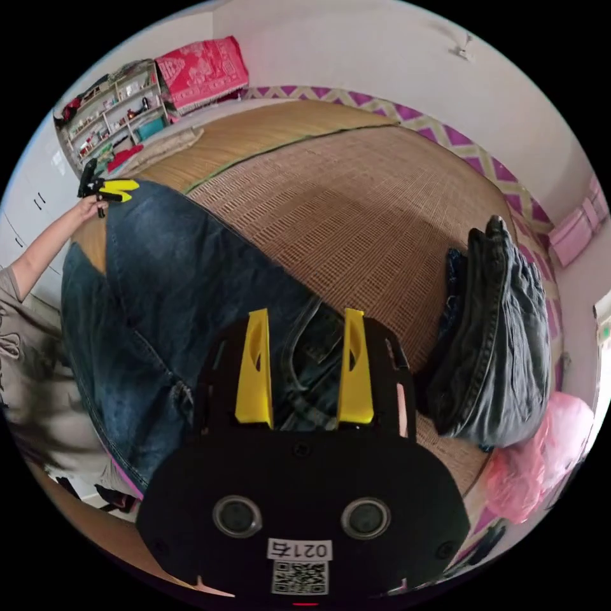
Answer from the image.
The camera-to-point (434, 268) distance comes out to 28.8 cm.
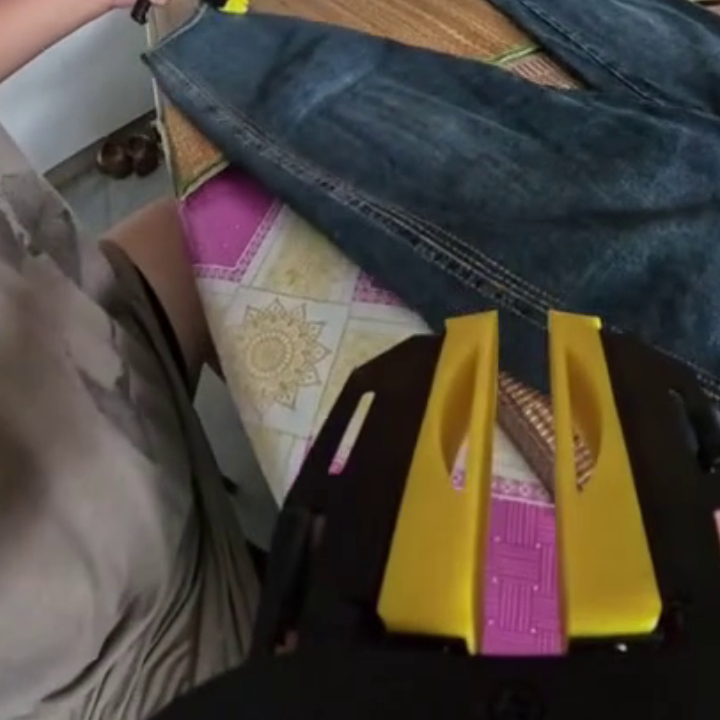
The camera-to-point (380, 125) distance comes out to 37.6 cm.
